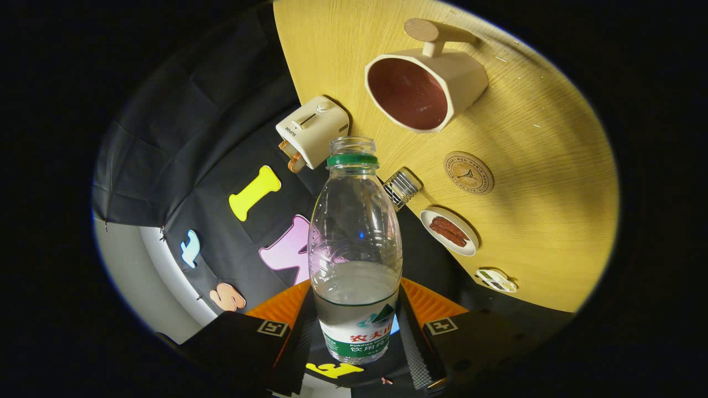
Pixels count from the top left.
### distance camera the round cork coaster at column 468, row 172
10.6 inches.

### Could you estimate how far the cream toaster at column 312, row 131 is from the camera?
14.3 inches.

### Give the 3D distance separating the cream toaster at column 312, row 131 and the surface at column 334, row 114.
2.9 inches.

